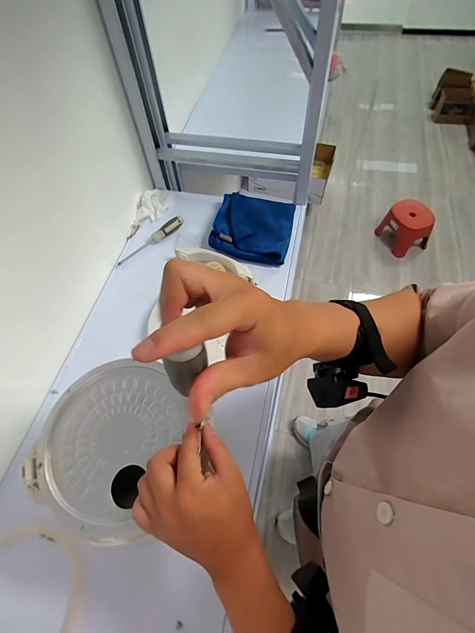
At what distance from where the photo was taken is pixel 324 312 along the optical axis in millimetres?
324

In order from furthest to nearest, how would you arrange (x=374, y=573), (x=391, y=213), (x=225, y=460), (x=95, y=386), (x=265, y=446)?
(x=391, y=213) → (x=265, y=446) → (x=95, y=386) → (x=225, y=460) → (x=374, y=573)

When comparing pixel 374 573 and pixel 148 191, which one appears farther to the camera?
pixel 148 191

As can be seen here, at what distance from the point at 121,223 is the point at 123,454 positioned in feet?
1.921

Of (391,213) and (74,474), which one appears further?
(391,213)

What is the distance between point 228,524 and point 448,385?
22.9cm

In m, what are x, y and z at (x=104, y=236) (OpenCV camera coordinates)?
(-0.314, -0.189, 0.780)

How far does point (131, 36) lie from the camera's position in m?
0.630

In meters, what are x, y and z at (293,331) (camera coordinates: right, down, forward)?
(0.042, 0.010, 0.256)

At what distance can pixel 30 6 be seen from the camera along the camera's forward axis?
0.488 m

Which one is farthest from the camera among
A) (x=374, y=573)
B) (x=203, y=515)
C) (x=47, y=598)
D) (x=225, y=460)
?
(x=47, y=598)

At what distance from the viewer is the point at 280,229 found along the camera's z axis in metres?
0.764

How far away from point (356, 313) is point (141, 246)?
0.592 metres

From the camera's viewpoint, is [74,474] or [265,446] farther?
[265,446]

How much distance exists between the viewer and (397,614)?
23.6cm

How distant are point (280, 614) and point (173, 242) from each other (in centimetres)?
68.3

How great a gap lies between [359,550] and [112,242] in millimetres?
745

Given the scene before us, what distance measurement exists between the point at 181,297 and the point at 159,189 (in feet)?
2.591

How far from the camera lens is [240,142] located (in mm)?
823

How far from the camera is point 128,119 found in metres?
0.725

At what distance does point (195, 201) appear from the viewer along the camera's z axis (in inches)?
34.21

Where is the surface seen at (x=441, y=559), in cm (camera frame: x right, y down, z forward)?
(12.5, 14.8, 21.7)

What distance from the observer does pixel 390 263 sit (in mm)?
1989
